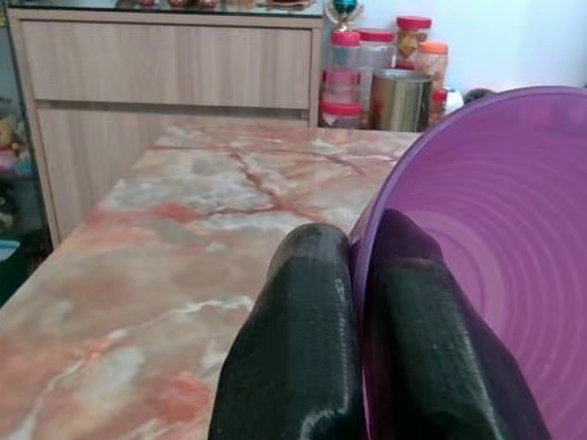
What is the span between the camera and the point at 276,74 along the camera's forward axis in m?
0.997

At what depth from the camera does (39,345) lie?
383mm

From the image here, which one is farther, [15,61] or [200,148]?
[15,61]

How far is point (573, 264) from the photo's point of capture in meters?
0.132

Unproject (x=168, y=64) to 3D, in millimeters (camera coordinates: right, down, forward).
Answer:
(-236, -296, 1002)

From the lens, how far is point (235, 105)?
3.377 feet

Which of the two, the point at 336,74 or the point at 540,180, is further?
the point at 336,74

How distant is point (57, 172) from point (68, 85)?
19.2 cm

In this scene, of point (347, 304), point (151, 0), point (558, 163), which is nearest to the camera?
point (347, 304)

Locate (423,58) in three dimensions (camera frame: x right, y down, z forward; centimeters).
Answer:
(33.6, -41.7, 134.8)

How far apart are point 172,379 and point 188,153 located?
468mm

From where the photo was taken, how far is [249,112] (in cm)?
103.5

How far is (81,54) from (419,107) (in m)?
0.746

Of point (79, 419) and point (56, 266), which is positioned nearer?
point (79, 419)

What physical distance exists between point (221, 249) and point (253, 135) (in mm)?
376

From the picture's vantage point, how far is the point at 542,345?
138mm

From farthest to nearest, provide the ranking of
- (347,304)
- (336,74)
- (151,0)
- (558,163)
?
(336,74)
(151,0)
(558,163)
(347,304)

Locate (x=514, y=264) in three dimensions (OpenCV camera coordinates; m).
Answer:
(0.061, 0.012, 0.144)

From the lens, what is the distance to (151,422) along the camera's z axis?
1.057 ft

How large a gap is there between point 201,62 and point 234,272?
0.636m

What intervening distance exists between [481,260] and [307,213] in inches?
17.66

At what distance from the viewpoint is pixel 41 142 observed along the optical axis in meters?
1.090

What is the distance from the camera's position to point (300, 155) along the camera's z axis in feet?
2.567
